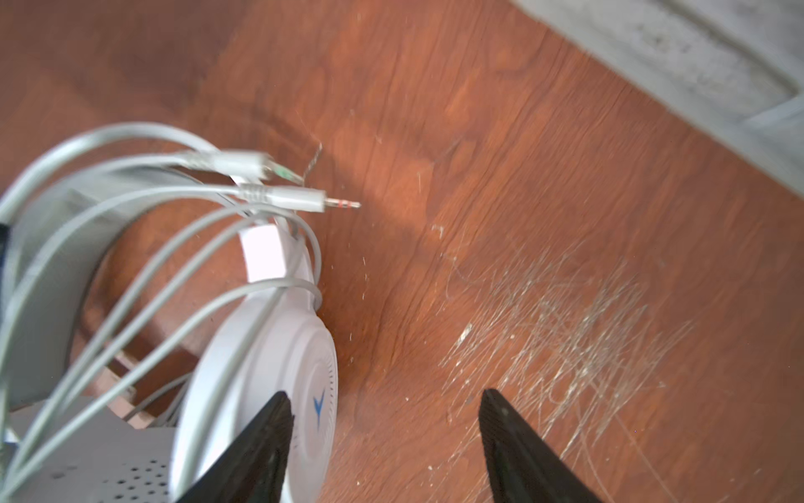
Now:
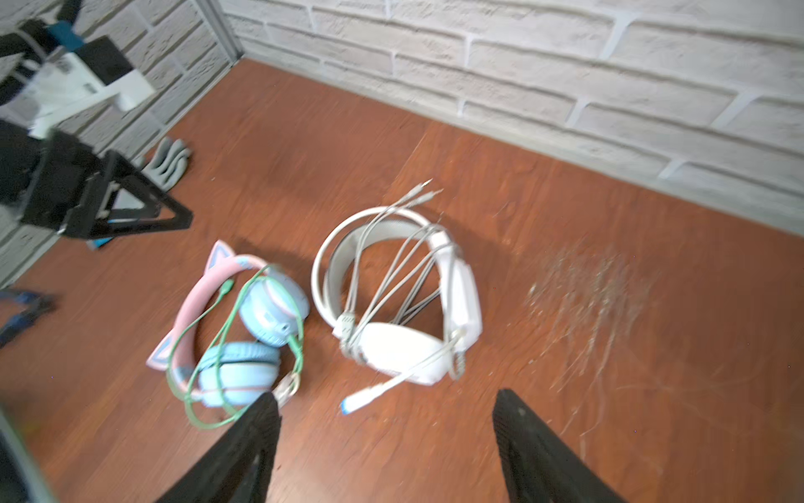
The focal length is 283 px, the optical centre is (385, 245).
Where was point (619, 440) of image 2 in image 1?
out of view
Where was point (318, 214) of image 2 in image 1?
[49, 109]
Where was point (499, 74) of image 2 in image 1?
out of view
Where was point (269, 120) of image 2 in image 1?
out of view
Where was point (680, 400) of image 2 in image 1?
out of view
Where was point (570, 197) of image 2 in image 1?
[583, 147]
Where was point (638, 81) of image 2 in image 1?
out of view
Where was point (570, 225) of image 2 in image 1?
[564, 211]
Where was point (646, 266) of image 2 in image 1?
[671, 312]
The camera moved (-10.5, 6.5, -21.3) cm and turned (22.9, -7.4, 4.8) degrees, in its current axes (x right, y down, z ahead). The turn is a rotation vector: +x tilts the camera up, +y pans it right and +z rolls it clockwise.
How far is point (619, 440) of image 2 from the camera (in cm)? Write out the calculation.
In image 1: out of view, so can't triangulate
Depth ≈ 28.2 cm
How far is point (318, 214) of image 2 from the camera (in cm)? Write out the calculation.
In image 1: (49, 109)
Lens distortion: small, but non-square pixels can throw off triangulation
Depth ≈ 45.7 cm
